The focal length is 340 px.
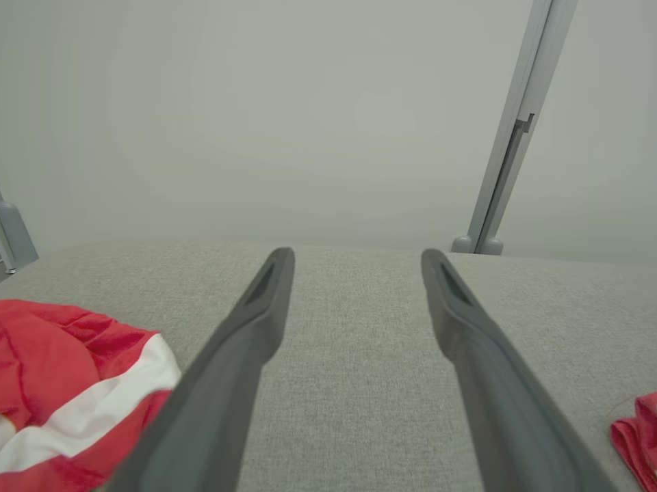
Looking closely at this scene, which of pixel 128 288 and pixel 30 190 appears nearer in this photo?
pixel 128 288

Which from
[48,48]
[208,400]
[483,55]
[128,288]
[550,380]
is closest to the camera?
[208,400]

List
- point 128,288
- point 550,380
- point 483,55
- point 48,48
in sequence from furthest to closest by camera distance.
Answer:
point 48,48
point 483,55
point 128,288
point 550,380

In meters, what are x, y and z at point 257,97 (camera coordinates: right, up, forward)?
(-0.123, 0.260, 0.589)

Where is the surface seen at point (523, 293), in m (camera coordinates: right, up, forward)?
(0.205, -0.051, 0.330)

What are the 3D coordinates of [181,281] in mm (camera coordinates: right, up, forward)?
(-145, -35, 346)

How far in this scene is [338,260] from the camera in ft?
1.274

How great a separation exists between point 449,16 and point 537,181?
0.349 meters

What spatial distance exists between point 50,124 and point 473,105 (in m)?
0.773

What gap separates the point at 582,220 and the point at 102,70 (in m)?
0.961

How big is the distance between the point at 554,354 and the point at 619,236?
618mm

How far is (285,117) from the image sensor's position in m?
0.602

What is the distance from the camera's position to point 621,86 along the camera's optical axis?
509 mm

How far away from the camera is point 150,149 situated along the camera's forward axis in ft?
2.154

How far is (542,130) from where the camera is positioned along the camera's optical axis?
566 mm

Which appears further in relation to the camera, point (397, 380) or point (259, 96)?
point (259, 96)

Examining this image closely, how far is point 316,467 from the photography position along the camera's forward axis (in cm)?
19.1

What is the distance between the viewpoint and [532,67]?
519 mm

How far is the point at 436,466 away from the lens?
7.44 inches

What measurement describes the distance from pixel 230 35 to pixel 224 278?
1.390ft

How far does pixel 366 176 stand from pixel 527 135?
12.23 inches

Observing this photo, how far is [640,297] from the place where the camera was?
33.0cm

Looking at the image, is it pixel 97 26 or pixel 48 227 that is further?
pixel 48 227
